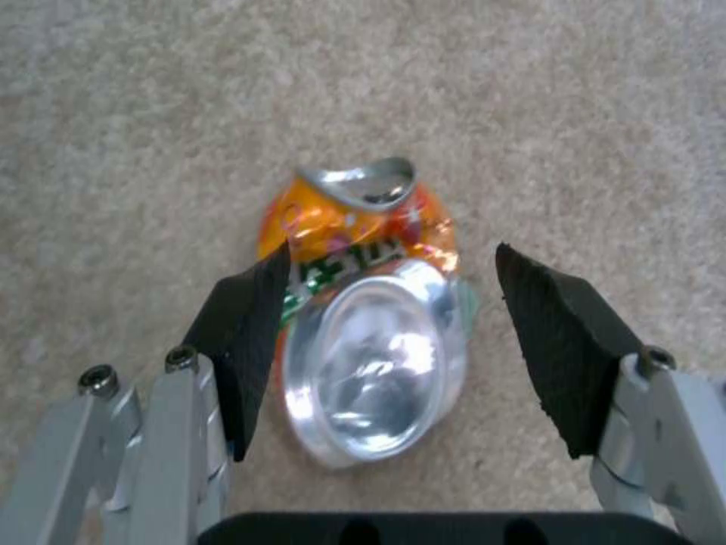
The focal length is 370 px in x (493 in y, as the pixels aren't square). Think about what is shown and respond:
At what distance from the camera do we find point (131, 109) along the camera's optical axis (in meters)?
0.19

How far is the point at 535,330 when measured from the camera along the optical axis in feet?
0.36

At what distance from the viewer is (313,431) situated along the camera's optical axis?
13.7cm

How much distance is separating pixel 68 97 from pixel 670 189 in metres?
0.34

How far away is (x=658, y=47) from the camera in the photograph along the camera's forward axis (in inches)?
9.70

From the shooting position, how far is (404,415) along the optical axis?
0.453 feet

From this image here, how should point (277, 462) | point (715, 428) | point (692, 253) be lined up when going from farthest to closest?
point (692, 253)
point (277, 462)
point (715, 428)

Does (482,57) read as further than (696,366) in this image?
Yes

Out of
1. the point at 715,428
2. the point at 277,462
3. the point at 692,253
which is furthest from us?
the point at 692,253

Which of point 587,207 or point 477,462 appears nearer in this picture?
point 477,462

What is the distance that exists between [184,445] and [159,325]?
11.7 cm

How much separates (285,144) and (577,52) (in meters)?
0.20

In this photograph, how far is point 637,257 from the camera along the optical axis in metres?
0.20

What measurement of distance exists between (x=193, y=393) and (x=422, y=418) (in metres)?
0.09

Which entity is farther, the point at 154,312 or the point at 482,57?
the point at 482,57

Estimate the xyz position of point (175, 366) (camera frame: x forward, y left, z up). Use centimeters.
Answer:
(7.8, 4.0, -1.6)

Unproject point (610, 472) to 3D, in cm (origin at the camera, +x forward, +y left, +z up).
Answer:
(8.4, -5.8, -3.6)

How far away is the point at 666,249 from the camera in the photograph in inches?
7.93

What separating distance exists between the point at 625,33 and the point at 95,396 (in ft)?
1.06

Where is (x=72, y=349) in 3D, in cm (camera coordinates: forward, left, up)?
(15.8, 12.6, -2.6)

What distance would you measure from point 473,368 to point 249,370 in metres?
0.12

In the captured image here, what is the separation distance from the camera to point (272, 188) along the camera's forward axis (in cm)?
18.9

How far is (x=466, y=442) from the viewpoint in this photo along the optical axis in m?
0.16
